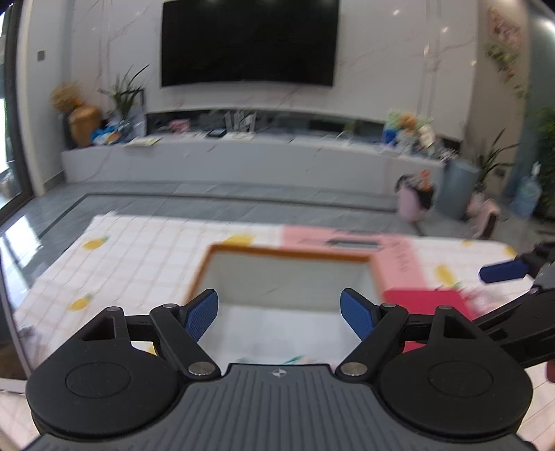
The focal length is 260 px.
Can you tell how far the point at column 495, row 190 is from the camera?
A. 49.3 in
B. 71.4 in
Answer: B. 71.4 in
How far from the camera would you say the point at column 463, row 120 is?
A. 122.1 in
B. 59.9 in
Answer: B. 59.9 in
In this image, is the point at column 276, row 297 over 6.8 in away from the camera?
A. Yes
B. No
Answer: A. Yes
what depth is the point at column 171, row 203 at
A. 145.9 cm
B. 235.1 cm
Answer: A. 145.9 cm
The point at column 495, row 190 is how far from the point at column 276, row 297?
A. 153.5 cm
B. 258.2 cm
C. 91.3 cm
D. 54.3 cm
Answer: B. 258.2 cm
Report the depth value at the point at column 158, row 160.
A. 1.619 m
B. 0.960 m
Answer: A. 1.619 m
